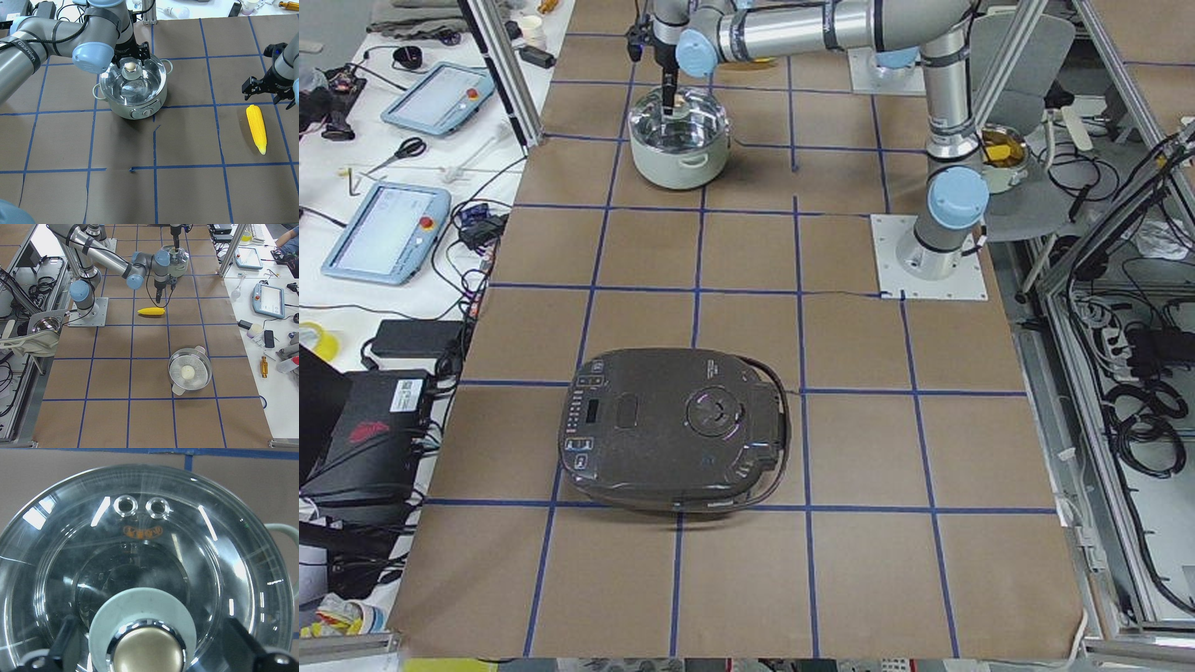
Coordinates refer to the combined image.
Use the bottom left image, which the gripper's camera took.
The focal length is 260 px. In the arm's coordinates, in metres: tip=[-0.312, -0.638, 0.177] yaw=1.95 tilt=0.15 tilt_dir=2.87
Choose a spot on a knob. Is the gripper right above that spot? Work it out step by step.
Knob: at (150, 657)
Spot straight below the gripper: (150, 629)
Offset right in the picture ≈ -0.003 m
Offset up in the picture ≈ -0.007 m
Picture right, in the arm's axes = (cos(yaw), sin(yaw)) = (cos(1.95), sin(1.95)) = (-0.370, 0.929)
Picture up, in the arm's axes = (-sin(yaw), cos(yaw)) = (-0.929, -0.370)
Move = offset right × picture right + offset up × picture up = -0.003 × (-0.370, 0.929) + (-0.007) × (-0.929, -0.370) = (0.008, 0.000) m
Goal = tip + move = (-0.312, -0.638) + (0.008, 0.000) = (-0.304, -0.638) m
Distance to move = √(0.008² + 0.000²) = 0.008 m
Lined up (within 0.02 m)? 0.008 < 0.02, so yes
